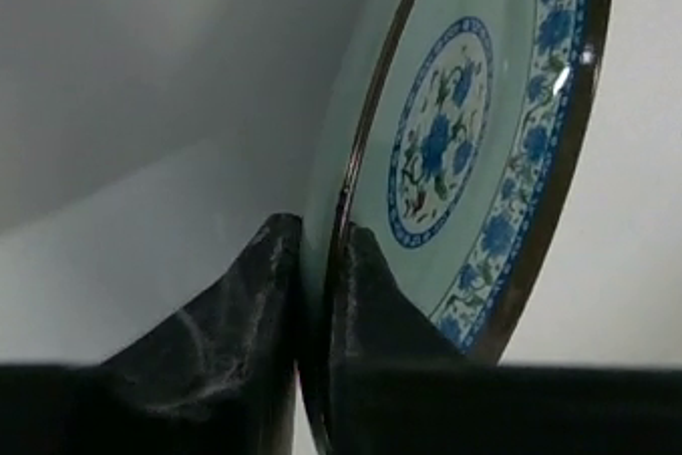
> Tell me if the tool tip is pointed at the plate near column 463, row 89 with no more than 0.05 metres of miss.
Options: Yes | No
Yes
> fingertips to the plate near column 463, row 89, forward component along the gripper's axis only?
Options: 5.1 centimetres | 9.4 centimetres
5.1 centimetres
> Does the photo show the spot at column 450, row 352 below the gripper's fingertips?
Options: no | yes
yes
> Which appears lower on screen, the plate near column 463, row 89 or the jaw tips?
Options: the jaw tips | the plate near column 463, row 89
the jaw tips
